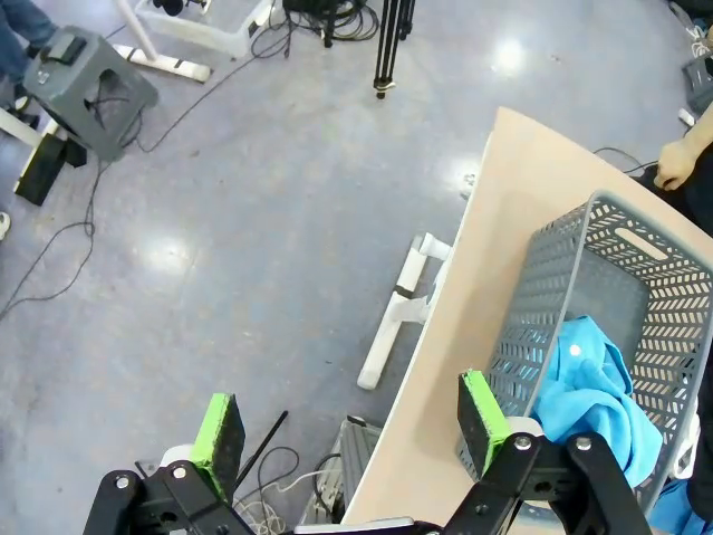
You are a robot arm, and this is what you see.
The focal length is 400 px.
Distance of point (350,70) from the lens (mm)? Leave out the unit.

1380

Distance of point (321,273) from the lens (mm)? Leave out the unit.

1287

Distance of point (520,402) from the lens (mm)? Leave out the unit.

305

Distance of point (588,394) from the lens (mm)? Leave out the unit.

285

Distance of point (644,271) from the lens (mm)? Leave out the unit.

412

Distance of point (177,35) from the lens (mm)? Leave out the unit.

1332

